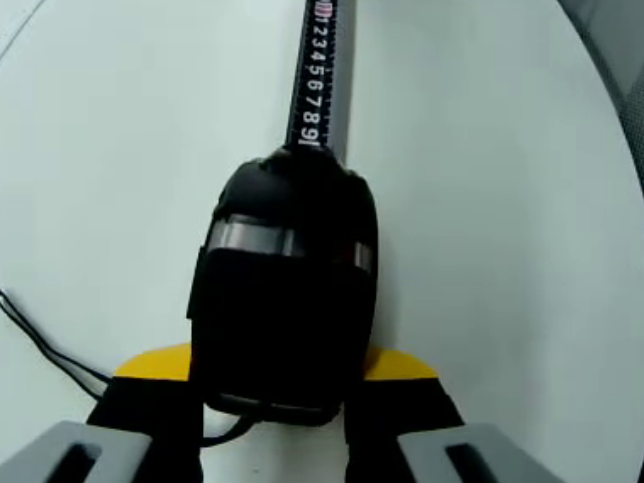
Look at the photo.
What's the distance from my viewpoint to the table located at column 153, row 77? About 19.8 cm.
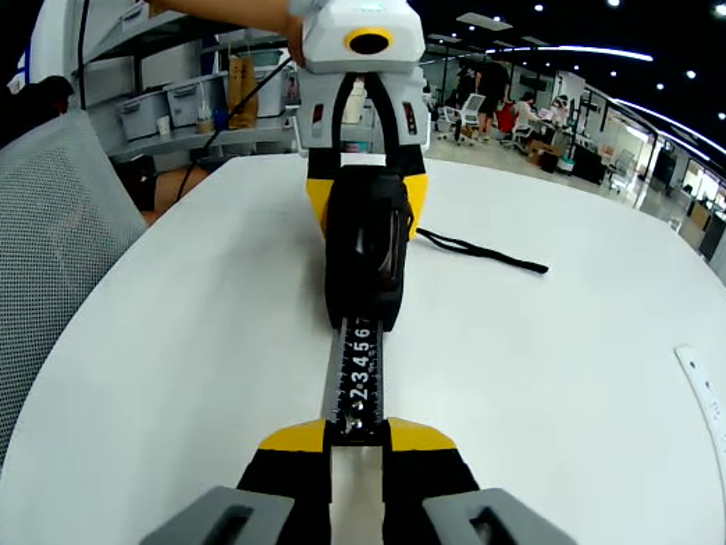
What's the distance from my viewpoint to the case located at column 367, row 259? About 14.6 cm.
